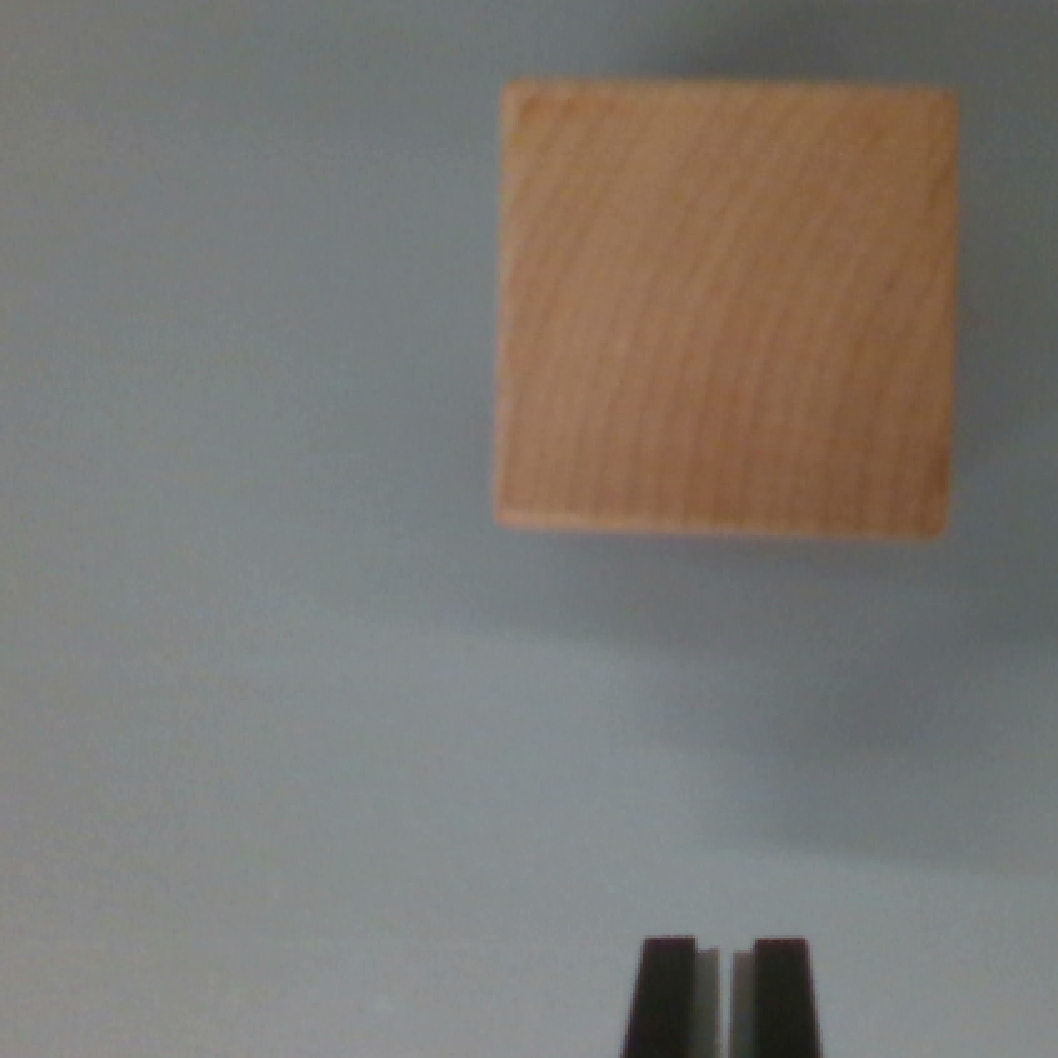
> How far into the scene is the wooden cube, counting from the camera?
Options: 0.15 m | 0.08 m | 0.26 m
0.15 m
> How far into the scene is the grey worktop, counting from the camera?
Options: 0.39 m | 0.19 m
0.19 m
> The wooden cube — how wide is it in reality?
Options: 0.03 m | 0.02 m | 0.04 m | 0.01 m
0.04 m
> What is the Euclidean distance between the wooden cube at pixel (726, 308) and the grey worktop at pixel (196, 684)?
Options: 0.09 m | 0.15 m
0.09 m
